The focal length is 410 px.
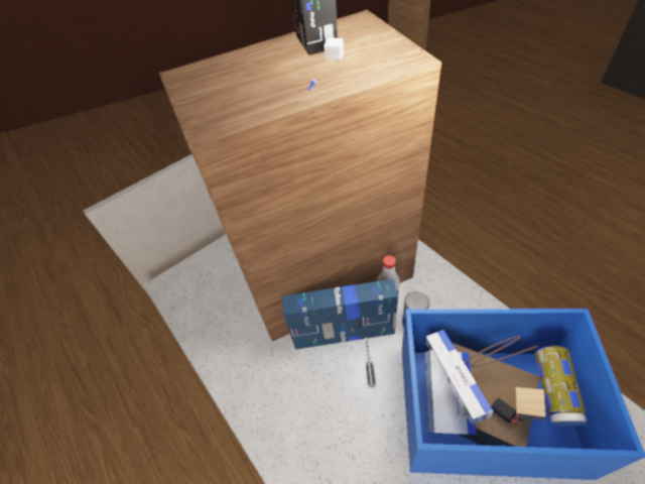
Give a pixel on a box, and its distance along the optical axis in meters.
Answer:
(459,378), 0.890 meters

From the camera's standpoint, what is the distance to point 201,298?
1.310 metres

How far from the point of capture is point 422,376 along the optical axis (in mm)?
1085

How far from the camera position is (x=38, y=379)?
75.02 inches

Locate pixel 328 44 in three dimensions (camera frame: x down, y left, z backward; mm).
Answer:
(-371, -10, -782)

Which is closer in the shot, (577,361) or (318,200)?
(318,200)

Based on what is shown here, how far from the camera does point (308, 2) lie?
750 mm

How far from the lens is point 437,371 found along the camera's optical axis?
938 mm

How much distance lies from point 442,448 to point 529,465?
0.208m

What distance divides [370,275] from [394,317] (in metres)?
0.139

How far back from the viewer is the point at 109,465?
1642mm

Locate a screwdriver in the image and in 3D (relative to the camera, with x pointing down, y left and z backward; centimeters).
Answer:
[370,370], at (33.8, -12.6, -109.0)

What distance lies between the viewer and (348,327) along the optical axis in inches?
43.48

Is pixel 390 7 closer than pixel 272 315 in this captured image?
No

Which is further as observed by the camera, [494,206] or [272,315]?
[494,206]

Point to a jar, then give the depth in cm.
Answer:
[560,386], 85.6 cm

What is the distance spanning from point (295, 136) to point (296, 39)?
0.909ft

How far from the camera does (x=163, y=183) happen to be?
4.206 ft

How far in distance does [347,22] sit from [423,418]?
93.8cm

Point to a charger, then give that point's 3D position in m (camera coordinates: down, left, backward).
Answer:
[504,410], at (0.365, -0.394, -0.897)

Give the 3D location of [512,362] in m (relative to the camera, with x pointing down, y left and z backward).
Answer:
(0.315, -0.497, -1.086)
